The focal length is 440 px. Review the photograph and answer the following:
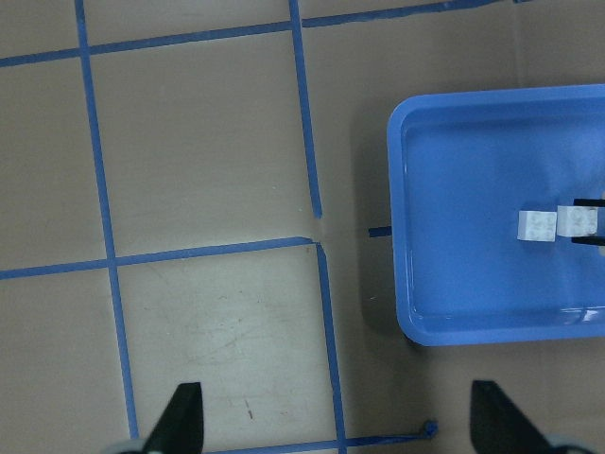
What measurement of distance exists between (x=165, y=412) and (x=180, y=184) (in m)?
0.40

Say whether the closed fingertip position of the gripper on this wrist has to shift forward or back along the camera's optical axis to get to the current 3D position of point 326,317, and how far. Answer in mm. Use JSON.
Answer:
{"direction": "forward", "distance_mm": 343}

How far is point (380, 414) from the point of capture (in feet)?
1.66

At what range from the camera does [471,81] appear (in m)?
0.49

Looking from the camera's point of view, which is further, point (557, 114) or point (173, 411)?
point (557, 114)

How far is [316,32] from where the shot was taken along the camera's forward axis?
48.9cm

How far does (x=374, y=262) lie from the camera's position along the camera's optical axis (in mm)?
499

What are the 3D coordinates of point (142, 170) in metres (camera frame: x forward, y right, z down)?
(0.501, -0.188, -0.064)

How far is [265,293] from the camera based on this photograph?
504 millimetres

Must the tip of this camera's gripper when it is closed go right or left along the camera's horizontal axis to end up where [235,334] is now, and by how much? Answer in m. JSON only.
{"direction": "left", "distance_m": 0.094}

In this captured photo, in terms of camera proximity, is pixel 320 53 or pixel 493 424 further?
pixel 320 53

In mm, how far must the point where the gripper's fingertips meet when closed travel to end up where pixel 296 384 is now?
370

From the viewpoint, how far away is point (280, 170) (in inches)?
19.57

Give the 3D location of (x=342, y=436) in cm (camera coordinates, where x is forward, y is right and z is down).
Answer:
(50.9, 4.2, 24.5)

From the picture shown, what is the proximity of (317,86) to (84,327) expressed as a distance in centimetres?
38.7

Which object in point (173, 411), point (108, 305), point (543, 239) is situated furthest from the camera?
point (108, 305)

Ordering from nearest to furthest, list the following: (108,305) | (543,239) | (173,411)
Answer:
(173,411), (543,239), (108,305)

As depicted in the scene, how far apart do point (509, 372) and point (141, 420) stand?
0.43m

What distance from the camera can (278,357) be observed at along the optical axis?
507 millimetres

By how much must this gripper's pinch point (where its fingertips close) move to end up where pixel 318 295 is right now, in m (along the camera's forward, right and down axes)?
(0.342, 0.001, 0.021)

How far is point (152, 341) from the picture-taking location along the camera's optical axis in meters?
0.51

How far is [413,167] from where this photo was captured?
0.49 metres

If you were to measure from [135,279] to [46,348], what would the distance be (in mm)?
135

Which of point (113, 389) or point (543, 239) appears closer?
point (543, 239)

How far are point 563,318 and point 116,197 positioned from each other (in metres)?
0.52

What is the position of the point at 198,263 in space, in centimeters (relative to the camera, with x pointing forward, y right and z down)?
(50.4, -12.5, 4.3)

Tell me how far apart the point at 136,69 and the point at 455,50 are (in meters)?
0.36
